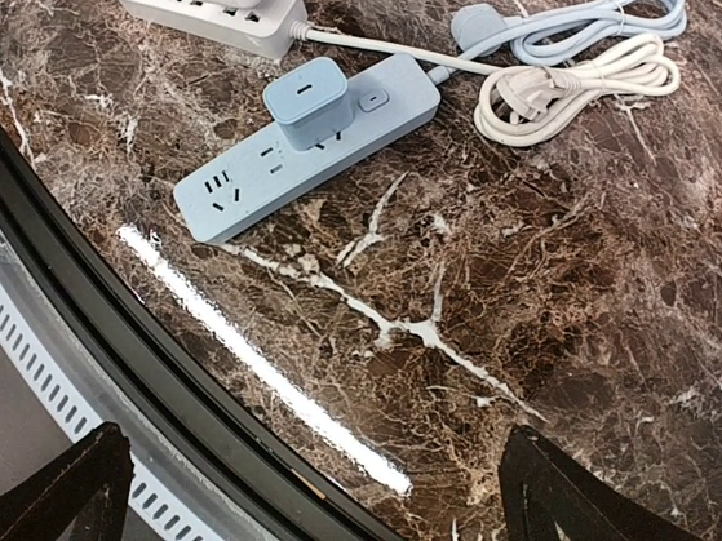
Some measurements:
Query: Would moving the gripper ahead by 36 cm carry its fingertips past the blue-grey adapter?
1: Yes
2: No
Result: 1
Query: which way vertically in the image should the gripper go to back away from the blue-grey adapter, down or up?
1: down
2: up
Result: 1
